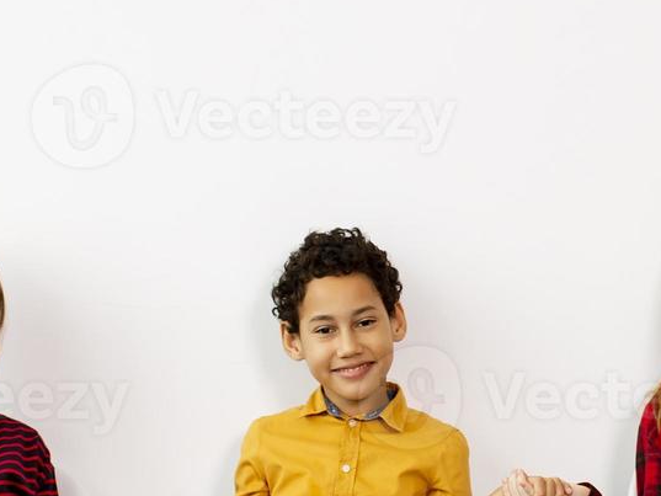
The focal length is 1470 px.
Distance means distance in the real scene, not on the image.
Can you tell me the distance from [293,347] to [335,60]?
0.51 m

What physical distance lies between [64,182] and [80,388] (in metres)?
0.36

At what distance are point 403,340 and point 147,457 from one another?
19.3 inches

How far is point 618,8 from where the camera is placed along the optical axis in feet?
8.36

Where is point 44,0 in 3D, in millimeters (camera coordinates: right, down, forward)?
(-501, -438, 2636)

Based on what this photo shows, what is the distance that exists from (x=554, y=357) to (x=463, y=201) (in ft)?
1.05

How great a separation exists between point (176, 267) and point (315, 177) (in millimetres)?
290

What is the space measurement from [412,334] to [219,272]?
356 millimetres

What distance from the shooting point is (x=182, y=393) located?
2.63m

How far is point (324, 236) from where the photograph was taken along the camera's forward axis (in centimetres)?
247

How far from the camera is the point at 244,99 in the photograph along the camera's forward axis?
2.61 m

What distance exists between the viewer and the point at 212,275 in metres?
2.62

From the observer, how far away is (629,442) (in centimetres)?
257

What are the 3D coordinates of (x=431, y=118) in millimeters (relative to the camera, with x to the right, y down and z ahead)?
(178, -228, 2579)

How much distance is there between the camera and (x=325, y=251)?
244 cm

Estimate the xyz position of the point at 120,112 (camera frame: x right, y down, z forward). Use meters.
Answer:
(-0.37, -0.24, 2.62)

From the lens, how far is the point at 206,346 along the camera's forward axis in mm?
2619

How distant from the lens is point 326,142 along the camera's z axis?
260 centimetres
